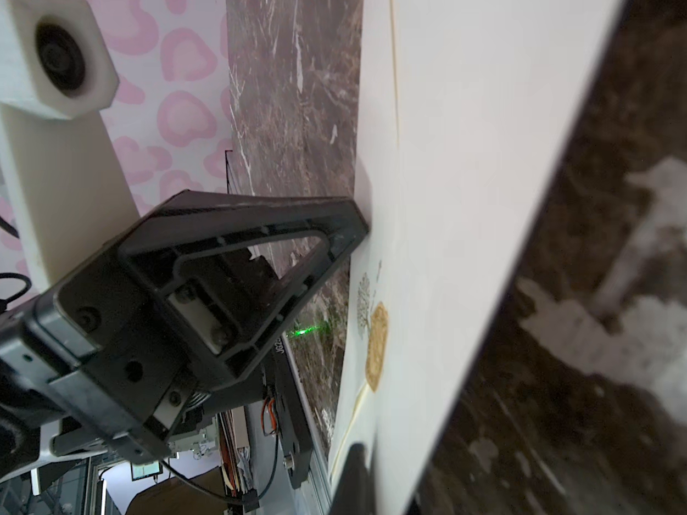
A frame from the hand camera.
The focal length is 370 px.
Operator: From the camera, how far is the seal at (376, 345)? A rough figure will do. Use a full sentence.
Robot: The seal at (376, 345) sits 14 centimetres from the camera.
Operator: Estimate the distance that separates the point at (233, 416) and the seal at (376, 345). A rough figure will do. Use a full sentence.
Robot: The straight-line distance between the point at (233, 416) and the seal at (376, 345) is 58 centimetres.
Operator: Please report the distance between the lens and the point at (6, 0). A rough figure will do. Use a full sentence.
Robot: The point at (6, 0) sits 11 centimetres from the camera.
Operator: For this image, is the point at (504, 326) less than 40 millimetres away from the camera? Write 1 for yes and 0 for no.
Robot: 0
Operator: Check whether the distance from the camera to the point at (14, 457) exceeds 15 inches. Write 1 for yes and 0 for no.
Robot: 0
